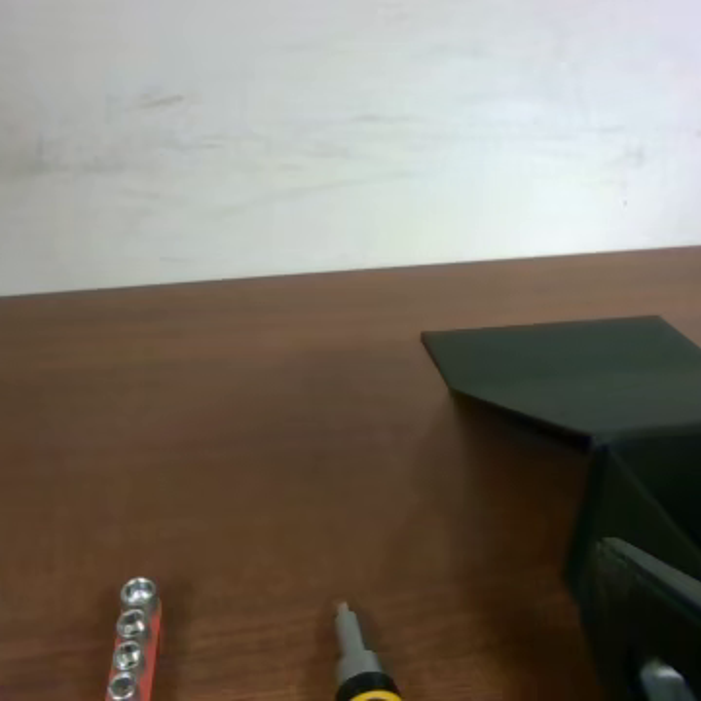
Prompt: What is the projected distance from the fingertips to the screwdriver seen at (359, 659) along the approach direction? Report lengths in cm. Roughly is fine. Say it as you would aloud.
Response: Ten centimetres.

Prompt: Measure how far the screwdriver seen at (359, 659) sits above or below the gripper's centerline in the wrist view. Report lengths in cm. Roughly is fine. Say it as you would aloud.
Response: Down by fourteen centimetres.

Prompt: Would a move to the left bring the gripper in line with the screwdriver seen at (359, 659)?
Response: No.

